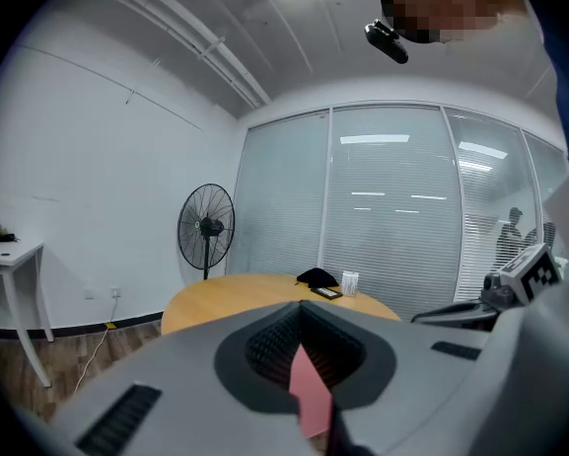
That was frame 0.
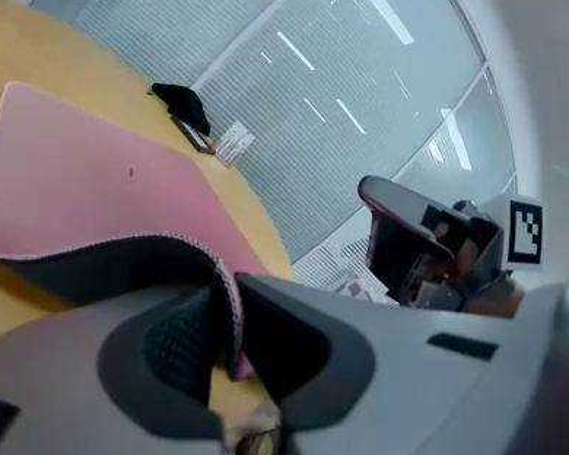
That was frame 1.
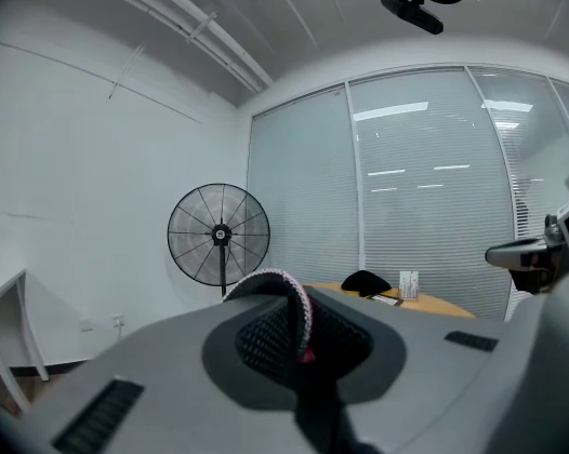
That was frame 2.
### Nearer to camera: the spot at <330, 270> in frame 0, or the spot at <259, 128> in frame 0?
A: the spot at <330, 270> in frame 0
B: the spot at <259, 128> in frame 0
A: the spot at <330, 270> in frame 0

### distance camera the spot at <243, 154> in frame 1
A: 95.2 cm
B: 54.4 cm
A: 95.2 cm

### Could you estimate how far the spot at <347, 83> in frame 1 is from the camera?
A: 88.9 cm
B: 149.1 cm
A: 88.9 cm

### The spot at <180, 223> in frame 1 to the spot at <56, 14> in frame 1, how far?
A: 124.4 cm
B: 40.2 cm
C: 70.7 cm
A: 124.4 cm

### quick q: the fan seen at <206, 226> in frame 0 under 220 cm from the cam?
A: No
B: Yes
B: Yes

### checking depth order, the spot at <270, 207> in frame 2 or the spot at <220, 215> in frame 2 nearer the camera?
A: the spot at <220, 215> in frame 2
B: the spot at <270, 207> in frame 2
A: the spot at <220, 215> in frame 2

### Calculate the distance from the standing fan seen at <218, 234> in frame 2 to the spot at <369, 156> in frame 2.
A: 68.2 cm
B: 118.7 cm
B: 118.7 cm

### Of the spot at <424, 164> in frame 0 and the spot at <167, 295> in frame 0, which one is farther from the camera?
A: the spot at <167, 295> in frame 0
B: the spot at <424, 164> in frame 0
A: the spot at <167, 295> in frame 0

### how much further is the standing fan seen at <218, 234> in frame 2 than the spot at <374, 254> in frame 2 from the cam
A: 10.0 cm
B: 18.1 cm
B: 18.1 cm

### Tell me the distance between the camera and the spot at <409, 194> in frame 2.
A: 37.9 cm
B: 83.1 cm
B: 83.1 cm

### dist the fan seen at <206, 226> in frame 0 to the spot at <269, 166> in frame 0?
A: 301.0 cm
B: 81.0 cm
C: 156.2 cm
B: 81.0 cm

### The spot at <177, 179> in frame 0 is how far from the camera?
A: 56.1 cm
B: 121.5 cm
B: 121.5 cm

